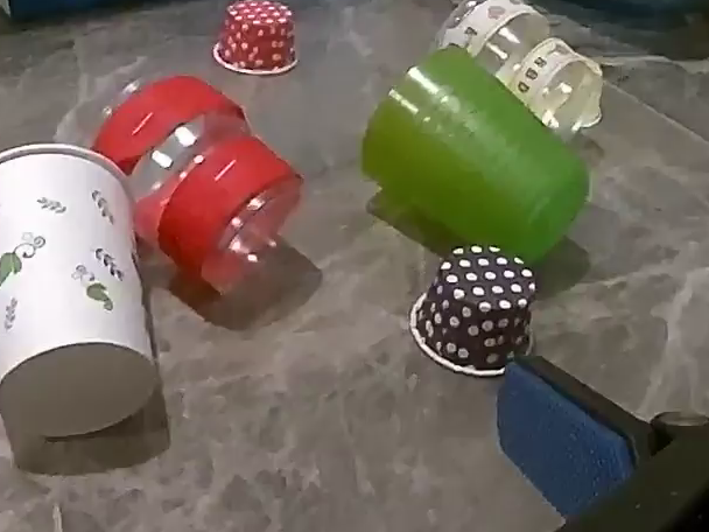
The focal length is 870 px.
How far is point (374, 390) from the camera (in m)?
0.302
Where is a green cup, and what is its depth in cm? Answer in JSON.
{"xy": [448, 146], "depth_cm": 34.5}
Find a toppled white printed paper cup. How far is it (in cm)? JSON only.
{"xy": [40, 221], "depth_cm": 27.5}
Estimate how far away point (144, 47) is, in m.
0.515
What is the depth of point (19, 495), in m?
0.256
